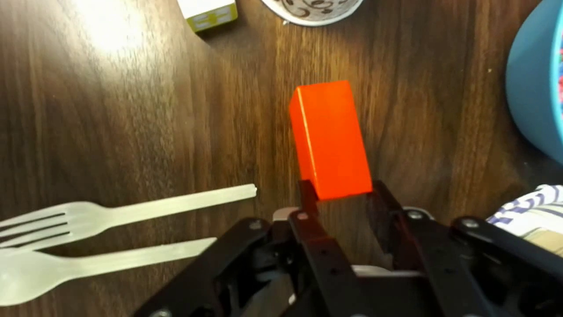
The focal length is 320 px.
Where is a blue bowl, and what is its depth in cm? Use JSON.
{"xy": [532, 67], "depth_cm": 20.2}
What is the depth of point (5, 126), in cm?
19.2
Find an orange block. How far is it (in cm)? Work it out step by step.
Location: (327, 133)
Edges: (319, 84), (339, 197)
Apparent size = √((339 − 319)² + (197 − 84)²) = 115 px
True size ≈ 5.8 cm
Distance from the camera = focal length × true size / apparent size = 320 × 5.8 / 115 = 16.1 cm
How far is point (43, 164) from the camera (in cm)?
19.8
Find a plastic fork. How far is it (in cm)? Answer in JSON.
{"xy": [63, 223], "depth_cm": 20.5}
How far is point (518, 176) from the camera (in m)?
0.247
